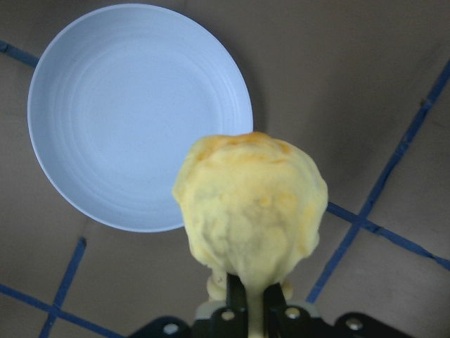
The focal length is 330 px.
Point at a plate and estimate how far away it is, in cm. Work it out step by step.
Position in the image: (133, 82)
Endpoints: (68, 201), (196, 23)
Apparent span = √((196 − 68)² + (201 − 23)²) = 219 px
Real span ≈ 19.6 cm
Distance = focal length × real span / apparent span = 330 × 19.6 / 219 = 29.5 cm
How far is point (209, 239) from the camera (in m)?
0.146
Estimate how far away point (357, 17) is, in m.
0.294
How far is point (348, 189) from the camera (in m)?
0.327
